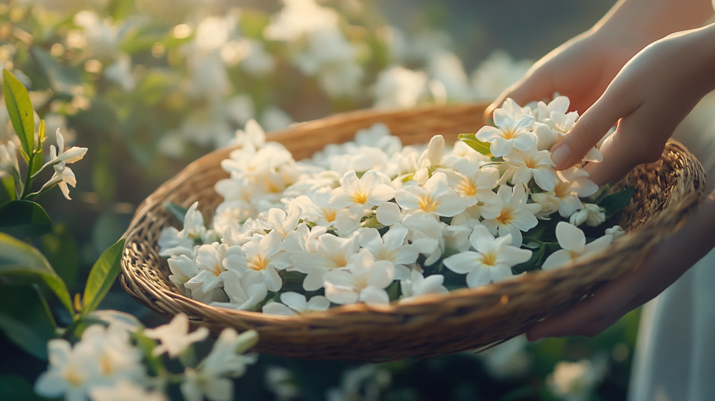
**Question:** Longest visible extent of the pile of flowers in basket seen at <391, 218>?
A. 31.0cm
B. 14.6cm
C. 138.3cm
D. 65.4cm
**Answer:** A.

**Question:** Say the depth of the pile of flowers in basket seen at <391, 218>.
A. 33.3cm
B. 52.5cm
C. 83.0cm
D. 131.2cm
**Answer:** A.

